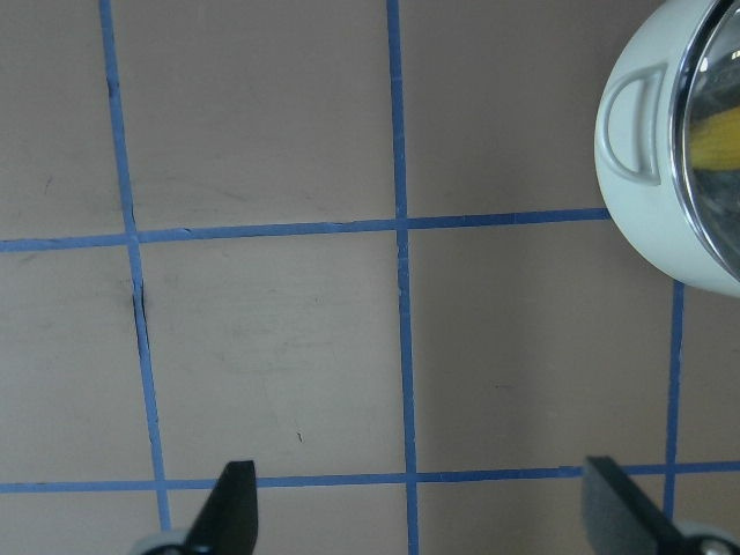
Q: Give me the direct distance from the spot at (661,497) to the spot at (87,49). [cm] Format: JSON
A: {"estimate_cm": 65.3}
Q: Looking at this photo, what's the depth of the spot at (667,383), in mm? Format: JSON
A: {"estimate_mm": 481}
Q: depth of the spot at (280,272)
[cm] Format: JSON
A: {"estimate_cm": 47.7}
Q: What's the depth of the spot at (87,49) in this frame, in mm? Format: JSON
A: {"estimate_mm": 453}
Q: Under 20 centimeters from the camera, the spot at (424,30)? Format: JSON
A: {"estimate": false}
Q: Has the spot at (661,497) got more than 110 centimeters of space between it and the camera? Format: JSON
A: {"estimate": false}
